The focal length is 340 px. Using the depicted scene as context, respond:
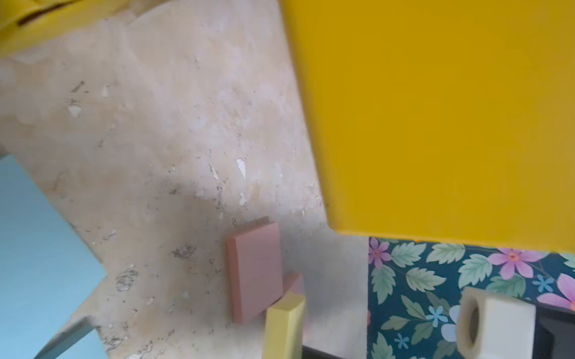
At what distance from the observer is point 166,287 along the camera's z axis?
235mm

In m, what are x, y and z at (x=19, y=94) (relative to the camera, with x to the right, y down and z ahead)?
(-0.133, -0.039, 0.162)

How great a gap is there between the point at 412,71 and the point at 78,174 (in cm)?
18.1

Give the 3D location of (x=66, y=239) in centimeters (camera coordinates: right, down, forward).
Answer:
(-11.6, 2.9, 16.8)

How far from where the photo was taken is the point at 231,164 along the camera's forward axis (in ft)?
1.020

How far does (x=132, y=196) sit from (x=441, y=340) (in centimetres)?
70.0

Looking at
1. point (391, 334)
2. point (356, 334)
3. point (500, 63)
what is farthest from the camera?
point (391, 334)

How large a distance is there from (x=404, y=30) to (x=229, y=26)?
28.1 centimetres

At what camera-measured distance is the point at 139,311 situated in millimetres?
213

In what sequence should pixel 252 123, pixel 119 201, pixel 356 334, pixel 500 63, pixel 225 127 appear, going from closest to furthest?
pixel 500 63 → pixel 119 201 → pixel 225 127 → pixel 252 123 → pixel 356 334

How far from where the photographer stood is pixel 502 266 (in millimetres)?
669

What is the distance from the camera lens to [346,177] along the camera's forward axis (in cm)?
9.2

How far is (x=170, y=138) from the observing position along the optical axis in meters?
0.249

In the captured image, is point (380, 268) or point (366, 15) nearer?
point (366, 15)

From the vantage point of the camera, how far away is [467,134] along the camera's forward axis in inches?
3.01

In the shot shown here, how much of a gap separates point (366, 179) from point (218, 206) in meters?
0.218

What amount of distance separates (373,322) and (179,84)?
686 millimetres

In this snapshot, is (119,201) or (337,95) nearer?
(337,95)

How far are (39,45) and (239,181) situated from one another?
18.1cm

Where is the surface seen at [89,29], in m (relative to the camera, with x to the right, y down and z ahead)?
(-0.116, -0.081, 0.199)

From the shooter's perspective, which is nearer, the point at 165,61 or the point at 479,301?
the point at 479,301

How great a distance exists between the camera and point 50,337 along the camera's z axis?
0.155m

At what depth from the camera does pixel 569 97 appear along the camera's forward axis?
0.068 meters
